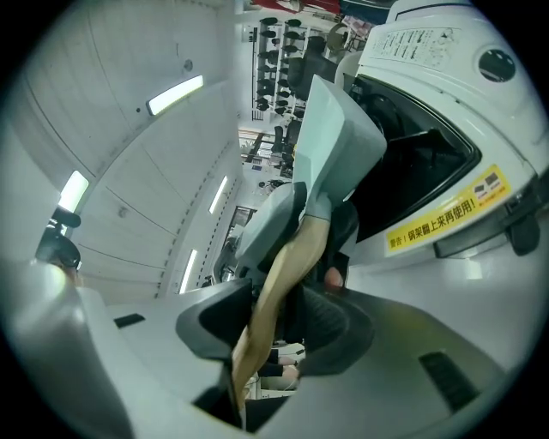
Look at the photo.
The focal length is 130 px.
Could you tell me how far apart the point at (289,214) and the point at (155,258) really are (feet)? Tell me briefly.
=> Close to 9.1 feet.
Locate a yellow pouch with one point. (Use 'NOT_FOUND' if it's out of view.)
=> NOT_FOUND
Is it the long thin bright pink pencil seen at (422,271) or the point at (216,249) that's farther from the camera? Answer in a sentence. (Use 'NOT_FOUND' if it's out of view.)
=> NOT_FOUND
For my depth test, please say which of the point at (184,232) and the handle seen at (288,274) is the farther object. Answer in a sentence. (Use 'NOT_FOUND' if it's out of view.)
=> The point at (184,232) lies farther out.
